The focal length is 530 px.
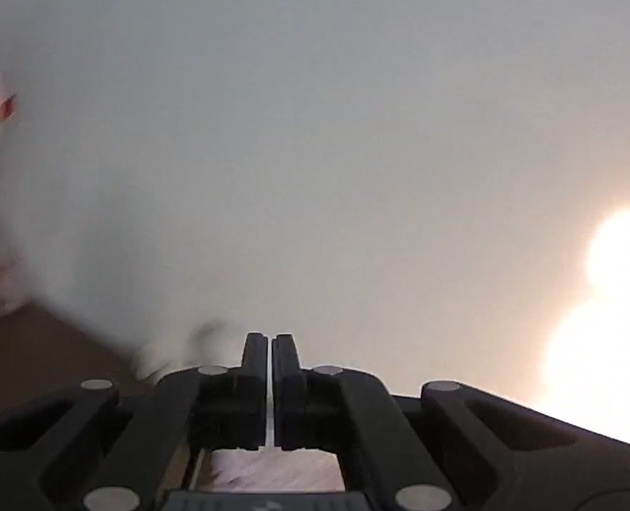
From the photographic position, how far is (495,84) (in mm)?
667

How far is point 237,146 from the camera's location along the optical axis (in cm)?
79.8

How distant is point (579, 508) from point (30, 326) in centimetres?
94.1

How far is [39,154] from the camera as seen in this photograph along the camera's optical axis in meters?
0.93

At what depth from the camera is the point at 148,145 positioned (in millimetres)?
847

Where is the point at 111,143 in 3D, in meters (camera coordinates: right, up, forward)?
(-0.356, 0.194, 0.872)

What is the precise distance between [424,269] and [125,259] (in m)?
0.50

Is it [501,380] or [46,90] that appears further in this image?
[46,90]

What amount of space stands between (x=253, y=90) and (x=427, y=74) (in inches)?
10.44

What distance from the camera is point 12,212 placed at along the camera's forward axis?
962 millimetres

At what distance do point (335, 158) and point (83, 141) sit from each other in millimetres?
478

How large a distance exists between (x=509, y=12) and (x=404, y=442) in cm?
72.4

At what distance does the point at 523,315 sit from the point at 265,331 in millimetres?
381

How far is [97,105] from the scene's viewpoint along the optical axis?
0.88 meters

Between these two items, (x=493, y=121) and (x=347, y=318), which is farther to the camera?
(x=347, y=318)

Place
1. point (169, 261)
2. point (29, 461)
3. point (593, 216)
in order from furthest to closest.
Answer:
point (169, 261), point (593, 216), point (29, 461)

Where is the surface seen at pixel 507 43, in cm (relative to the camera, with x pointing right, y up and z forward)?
(26.8, 28.5, 65.4)

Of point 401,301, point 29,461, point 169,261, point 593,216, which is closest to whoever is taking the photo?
point 29,461

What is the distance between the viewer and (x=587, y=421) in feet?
2.17

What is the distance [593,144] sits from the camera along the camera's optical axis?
2.068ft

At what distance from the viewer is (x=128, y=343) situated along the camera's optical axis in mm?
895

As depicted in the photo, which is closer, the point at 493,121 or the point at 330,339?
the point at 493,121

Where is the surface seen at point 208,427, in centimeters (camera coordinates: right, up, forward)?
(-1.9, -3.2, 9.4)
